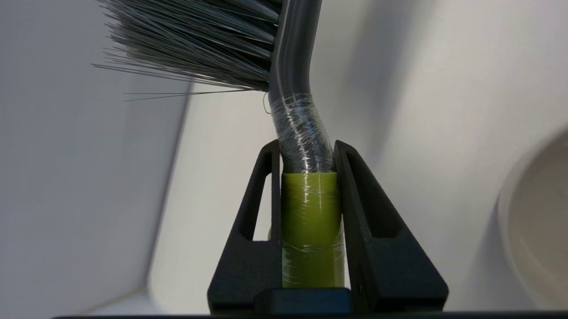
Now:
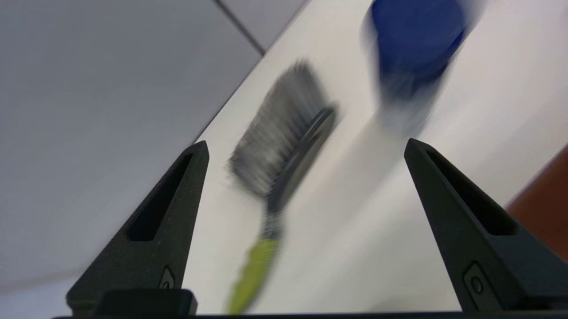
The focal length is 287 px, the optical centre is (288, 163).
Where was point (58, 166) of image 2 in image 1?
[20, 134]
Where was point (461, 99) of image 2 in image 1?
out of view
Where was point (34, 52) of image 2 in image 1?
out of view
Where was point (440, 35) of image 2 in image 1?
out of view
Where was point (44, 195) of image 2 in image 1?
[23, 182]
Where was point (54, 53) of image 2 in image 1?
out of view
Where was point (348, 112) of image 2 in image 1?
out of view
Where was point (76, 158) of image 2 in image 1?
[40, 120]
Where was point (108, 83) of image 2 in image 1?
out of view
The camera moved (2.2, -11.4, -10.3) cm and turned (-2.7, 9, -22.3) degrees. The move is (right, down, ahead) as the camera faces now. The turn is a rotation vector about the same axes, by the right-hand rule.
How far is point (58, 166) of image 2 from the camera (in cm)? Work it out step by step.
Same point in image 1: (20, 134)
Lens distortion: small
Corrected for the turn = (20, 134) rotated by (2.7, -9, 22.3) degrees = (-41, -15)
Parallax in y = -15 − 166 = -181 px
Pixels from centre = -15 − 163 = -178 px
Depth = (focal length × move down − pixels from centre × move ahead) / parallax = (287 × (-11.4) − (-178) × (-10.3)) / (-181) = (-3271.8 − 1833.4) / (-181) = -5105.2 / (-181) = 28.2 cm
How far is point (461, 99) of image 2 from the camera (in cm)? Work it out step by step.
Same point in image 1: out of view, so can't triangulate
Depth ≈ 29.1 cm
